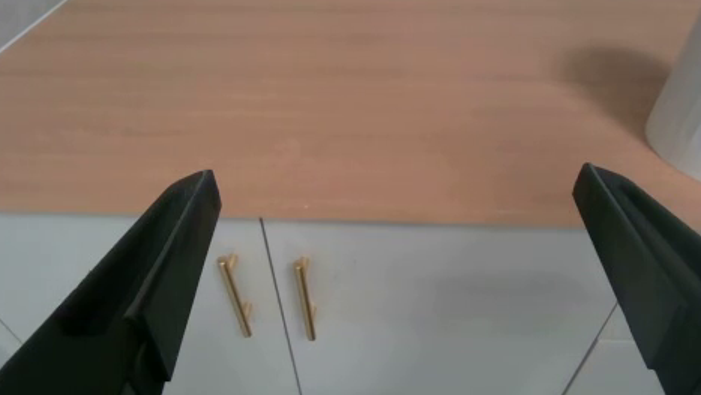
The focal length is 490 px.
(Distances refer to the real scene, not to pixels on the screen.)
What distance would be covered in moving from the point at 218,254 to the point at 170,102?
202mm

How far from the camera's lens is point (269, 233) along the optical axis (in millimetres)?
499

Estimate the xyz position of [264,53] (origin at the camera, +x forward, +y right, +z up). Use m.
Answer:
(0.694, -0.119, 0.201)

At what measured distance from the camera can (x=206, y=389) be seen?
809 millimetres

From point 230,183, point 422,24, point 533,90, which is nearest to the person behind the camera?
point 230,183

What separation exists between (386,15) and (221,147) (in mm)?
407

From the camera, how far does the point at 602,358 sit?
0.648 m

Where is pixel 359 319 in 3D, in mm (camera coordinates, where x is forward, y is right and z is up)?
(606, 11, -151)

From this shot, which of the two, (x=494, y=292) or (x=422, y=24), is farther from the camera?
(x=422, y=24)

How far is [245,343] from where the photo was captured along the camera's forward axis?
2.217 feet

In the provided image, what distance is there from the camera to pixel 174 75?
65.2 cm

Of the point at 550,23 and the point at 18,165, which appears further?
the point at 550,23

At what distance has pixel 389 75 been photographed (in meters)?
0.638

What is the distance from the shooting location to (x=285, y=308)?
23.72 inches

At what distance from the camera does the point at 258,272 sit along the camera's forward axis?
55.2cm

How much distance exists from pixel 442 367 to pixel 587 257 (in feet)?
0.933

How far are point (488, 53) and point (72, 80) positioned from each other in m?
0.559

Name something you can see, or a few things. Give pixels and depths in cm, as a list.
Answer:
- cabinet handles (305, 301): 53.6 cm
